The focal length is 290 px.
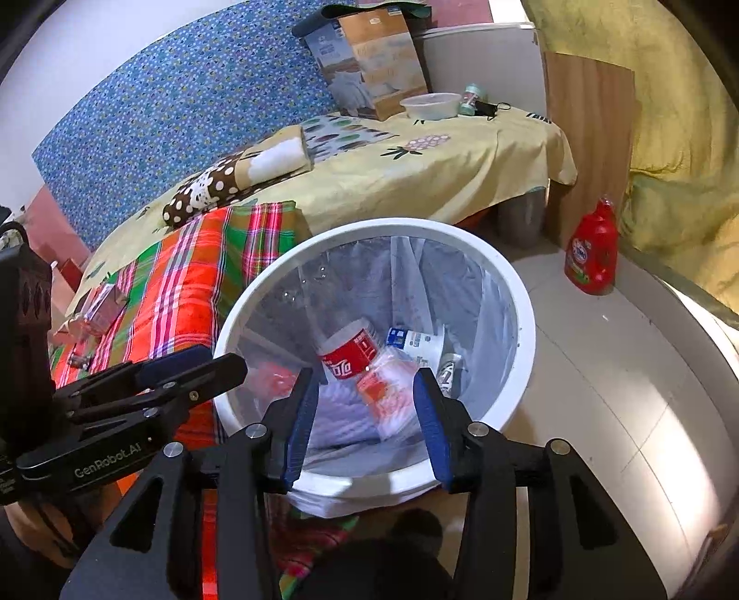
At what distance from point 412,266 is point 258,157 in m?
0.615

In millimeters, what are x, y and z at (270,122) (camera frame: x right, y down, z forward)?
(-456, -927, 1146)

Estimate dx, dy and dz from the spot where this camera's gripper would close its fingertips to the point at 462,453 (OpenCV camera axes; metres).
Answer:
(0.027, 0.004, -0.062)

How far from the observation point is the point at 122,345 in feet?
0.837

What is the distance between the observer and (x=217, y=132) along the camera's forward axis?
1.072 m

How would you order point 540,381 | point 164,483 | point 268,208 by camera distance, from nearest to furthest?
point 164,483, point 268,208, point 540,381

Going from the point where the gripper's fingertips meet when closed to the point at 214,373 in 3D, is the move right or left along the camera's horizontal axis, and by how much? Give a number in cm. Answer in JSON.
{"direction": "left", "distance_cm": 7.8}

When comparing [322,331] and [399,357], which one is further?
[322,331]

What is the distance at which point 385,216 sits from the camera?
588 mm

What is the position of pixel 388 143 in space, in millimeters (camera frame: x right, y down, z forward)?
(74, -456, 694)

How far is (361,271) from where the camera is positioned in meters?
0.301

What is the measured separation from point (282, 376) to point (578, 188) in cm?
94.3

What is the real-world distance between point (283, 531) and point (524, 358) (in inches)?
9.17

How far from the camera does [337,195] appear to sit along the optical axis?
551 millimetres

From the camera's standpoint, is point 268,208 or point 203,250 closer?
point 203,250

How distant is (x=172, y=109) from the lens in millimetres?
879

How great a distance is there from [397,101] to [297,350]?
112.3 cm

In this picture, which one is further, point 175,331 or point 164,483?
point 175,331

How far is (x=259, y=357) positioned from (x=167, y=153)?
4.649 ft

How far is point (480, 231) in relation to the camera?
983 mm

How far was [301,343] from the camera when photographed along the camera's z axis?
12.28 inches

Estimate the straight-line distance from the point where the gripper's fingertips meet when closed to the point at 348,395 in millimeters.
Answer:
127

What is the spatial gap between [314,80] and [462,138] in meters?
0.973

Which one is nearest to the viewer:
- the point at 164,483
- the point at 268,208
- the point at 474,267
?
the point at 164,483

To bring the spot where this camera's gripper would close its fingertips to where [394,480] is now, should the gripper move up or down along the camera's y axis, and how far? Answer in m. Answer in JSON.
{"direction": "down", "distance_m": 0.047}

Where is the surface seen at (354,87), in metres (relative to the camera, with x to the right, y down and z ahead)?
(-0.029, -0.914, 0.916)

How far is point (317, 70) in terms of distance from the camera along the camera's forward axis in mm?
1039
